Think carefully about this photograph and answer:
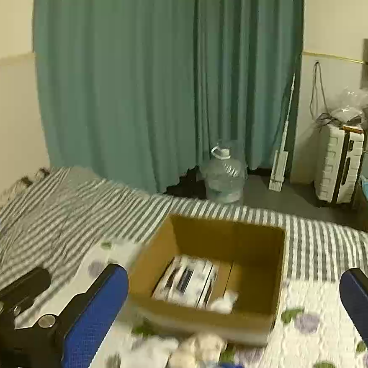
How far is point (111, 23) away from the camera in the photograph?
45.63 inches

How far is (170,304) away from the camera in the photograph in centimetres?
32.0

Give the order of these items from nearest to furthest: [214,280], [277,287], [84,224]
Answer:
[277,287], [214,280], [84,224]

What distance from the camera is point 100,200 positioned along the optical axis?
0.75 meters

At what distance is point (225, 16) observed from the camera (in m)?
1.88

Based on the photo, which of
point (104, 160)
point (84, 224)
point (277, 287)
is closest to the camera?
point (277, 287)

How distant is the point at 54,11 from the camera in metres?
0.83

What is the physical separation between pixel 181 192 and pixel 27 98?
144.4cm

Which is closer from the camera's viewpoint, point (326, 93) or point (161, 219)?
point (161, 219)

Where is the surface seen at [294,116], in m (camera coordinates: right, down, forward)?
(0.907, -0.580, 1.967)

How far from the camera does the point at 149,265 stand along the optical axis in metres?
0.42

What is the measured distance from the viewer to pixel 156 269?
437mm

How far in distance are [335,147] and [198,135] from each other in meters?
1.25

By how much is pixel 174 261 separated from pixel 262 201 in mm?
1629

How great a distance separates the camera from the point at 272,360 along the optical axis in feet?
1.04

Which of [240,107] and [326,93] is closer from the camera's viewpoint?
[326,93]

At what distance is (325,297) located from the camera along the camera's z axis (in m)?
0.39

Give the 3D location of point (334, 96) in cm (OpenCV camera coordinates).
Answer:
(117.0, -72.6, 172.5)

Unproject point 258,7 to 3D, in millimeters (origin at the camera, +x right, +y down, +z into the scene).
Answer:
(534, -1470, 1706)

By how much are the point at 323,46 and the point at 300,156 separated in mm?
984

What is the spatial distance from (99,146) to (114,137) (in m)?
0.12

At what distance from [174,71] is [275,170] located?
3.826 ft

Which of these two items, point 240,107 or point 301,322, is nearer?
point 301,322
